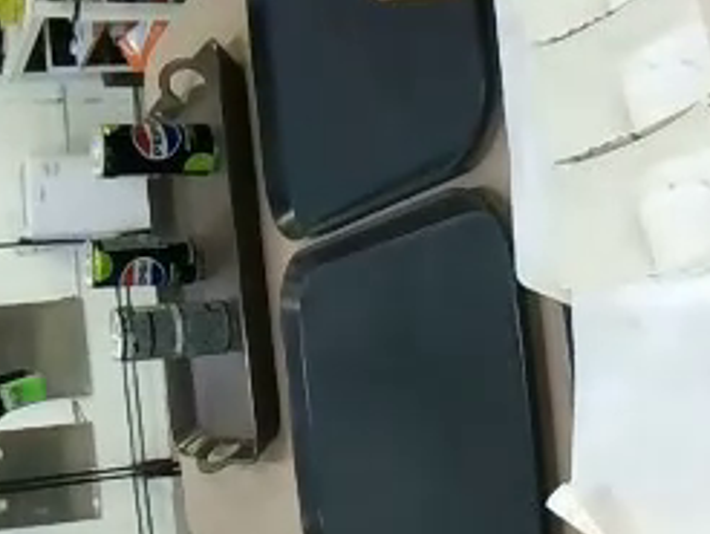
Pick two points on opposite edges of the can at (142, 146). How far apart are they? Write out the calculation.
Actual size: about 11.6 cm
Edge pixels: (93, 148), (214, 144)
Apparent size = sqrt((214 - 93)^2 + (148 - 144)^2) = 121 px
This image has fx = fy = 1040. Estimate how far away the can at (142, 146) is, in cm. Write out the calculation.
Depth = focal length * actual size / apparent size = 1040 * 11.6 / 121 = 99.7 cm
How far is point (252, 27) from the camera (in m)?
0.873
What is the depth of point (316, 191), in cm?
79.7
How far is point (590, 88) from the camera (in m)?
0.457
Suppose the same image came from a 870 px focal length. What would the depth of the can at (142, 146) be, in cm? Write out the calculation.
Depth = focal length * actual size / apparent size = 870 * 11.6 / 121 = 83.4 cm
